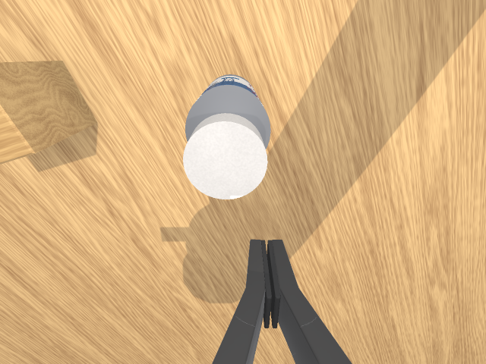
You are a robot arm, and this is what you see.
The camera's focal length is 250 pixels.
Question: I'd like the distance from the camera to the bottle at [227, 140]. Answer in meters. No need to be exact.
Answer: 0.08 m

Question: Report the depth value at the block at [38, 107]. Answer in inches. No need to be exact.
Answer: 6 in

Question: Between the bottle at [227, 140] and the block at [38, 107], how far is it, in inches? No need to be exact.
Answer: 6 in

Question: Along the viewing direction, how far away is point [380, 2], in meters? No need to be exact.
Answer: 0.17 m

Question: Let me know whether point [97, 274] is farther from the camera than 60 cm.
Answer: Nope

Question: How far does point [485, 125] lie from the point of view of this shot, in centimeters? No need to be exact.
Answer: 22 cm

